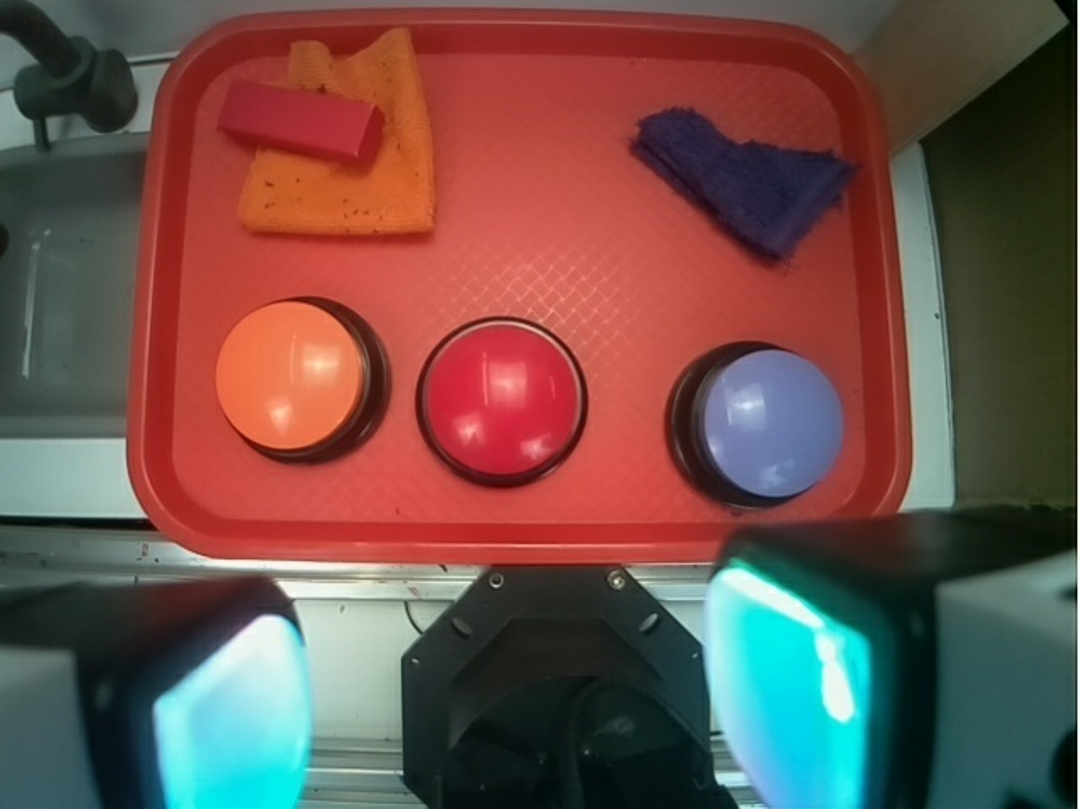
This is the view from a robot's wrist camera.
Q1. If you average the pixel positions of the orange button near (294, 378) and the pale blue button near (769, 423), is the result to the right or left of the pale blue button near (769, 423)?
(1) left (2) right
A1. 1

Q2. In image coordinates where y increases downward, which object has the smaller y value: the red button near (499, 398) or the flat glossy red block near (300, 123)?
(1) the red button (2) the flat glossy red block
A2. 2

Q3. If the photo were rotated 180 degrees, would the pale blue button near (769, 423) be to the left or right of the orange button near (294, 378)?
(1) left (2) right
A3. 1

